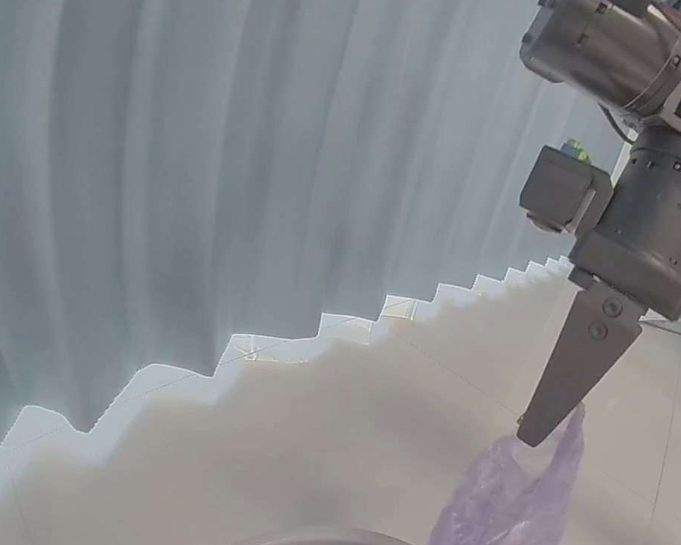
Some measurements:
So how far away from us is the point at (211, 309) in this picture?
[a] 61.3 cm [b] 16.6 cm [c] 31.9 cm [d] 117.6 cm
a
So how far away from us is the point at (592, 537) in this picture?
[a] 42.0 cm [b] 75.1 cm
a
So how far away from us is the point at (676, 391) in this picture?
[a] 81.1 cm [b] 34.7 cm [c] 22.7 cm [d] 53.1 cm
a
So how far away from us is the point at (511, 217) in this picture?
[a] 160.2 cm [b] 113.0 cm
b
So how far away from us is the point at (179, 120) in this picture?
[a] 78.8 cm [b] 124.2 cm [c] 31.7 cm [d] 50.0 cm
d
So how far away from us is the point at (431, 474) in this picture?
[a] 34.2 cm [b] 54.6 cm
b
